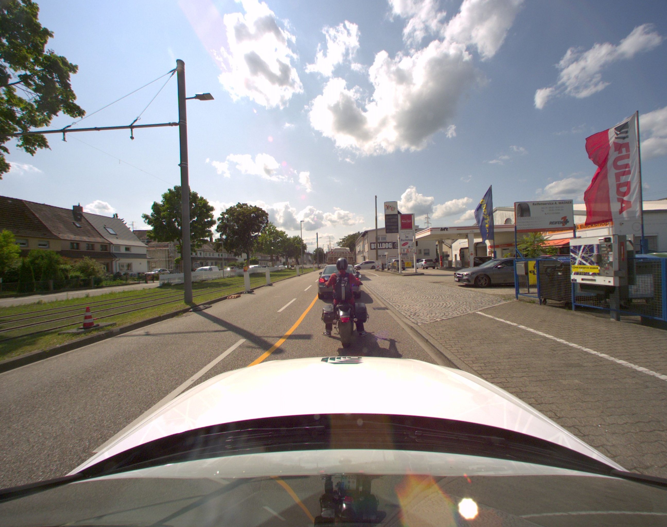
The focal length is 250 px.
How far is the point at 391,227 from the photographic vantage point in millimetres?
25607

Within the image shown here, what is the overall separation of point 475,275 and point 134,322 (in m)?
13.3

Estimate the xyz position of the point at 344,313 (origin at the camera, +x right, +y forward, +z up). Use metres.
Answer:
(0.12, 4.55, -0.92)

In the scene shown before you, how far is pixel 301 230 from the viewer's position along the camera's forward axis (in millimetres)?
42100

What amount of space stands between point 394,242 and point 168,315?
45.0 m

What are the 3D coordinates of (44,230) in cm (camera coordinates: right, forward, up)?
(-3458, 2934, 367)

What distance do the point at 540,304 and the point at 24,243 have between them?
44051 millimetres

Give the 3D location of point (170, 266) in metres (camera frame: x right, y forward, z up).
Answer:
(-32.85, 48.88, -0.81)

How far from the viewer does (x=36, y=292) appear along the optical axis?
1917 centimetres

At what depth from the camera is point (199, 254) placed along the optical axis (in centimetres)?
5927

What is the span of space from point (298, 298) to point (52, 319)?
329 inches

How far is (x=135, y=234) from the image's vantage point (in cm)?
5090

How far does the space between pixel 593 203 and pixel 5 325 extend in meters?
20.2

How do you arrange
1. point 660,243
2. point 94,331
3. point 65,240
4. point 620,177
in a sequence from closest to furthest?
1. point 94,331
2. point 620,177
3. point 660,243
4. point 65,240

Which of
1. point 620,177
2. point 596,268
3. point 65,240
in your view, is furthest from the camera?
point 65,240

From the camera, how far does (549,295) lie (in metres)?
6.96

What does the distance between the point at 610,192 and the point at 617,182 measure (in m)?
0.34

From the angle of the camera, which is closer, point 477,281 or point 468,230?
point 477,281

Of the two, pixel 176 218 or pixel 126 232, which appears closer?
pixel 176 218

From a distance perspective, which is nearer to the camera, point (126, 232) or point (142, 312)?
point (142, 312)

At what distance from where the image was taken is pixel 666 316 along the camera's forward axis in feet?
14.9

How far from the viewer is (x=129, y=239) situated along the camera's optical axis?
135 ft

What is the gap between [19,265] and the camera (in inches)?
847
